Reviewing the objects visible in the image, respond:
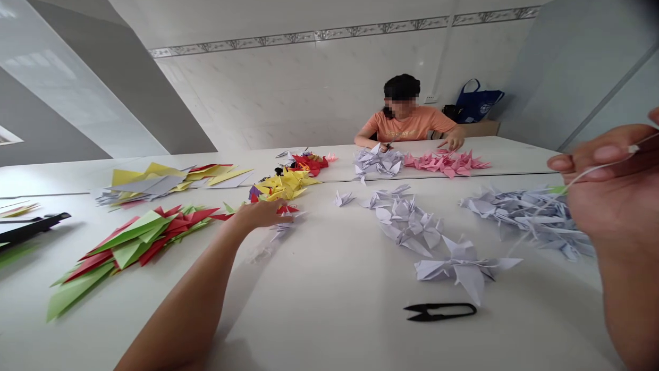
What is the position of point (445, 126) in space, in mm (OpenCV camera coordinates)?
(732, -498, 1013)

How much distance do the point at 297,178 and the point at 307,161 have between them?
0.485 feet

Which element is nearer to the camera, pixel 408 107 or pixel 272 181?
pixel 272 181

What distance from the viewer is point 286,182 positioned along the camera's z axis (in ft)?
2.113

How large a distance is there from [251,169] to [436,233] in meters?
0.850

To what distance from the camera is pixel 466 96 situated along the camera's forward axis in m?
1.552

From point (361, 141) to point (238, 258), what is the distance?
1.029 meters

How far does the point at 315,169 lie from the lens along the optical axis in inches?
29.70

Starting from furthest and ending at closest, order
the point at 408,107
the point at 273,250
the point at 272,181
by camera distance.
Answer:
the point at 408,107 → the point at 272,181 → the point at 273,250

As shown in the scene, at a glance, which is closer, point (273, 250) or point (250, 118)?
point (273, 250)

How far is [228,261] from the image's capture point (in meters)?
0.268

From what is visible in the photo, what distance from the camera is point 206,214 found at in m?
0.526

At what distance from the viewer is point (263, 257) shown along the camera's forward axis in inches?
14.93

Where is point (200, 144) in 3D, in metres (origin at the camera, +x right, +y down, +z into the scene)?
(-1.282, -0.547, 1.761)

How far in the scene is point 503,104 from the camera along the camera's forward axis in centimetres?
144.8

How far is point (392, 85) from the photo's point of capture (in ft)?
3.049

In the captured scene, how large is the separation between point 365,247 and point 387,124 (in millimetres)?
1124

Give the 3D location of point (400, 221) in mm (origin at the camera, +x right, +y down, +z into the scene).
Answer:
(181, 121, 418)

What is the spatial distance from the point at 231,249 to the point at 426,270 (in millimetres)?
329

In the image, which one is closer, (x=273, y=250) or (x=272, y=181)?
(x=273, y=250)

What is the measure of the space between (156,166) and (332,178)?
90.2 centimetres

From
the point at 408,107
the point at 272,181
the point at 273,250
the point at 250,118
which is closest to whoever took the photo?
the point at 273,250

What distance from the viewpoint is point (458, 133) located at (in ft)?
2.722
